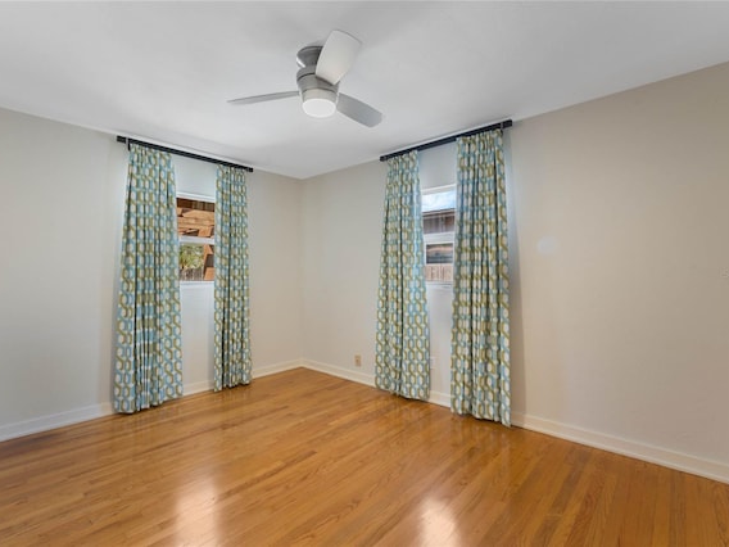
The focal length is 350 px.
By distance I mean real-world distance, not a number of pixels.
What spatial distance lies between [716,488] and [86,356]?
15.2 ft

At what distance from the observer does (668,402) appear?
2379 millimetres

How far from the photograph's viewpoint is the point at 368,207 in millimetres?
4146

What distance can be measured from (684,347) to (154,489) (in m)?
3.41

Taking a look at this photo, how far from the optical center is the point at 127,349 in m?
3.18

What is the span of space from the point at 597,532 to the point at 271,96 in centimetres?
291

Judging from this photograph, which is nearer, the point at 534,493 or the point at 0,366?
the point at 534,493

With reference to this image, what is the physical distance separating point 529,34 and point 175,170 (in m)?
3.34

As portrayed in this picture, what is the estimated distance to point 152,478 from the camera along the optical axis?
7.22ft

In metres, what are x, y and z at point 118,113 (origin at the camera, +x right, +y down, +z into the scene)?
(-1.97, -1.28, 2.80)

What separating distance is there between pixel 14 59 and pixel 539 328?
157 inches

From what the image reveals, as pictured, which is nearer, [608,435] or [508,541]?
[508,541]

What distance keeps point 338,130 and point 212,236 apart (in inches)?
73.2

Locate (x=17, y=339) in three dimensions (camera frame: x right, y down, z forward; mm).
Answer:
(-2707, 515, 2712)

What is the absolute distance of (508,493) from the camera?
6.81ft

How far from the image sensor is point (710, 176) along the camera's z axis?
2.25 m

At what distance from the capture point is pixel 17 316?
272 cm

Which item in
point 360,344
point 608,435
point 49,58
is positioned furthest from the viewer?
point 360,344

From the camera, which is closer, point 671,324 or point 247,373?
point 671,324

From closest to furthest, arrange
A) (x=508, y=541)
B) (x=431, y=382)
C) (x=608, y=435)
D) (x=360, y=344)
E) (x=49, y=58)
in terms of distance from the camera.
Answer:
1. (x=508, y=541)
2. (x=49, y=58)
3. (x=608, y=435)
4. (x=431, y=382)
5. (x=360, y=344)

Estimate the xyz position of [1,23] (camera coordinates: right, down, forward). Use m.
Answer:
(-1.86, -1.28, 1.78)

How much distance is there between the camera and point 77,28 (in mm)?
1831

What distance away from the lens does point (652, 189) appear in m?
2.43
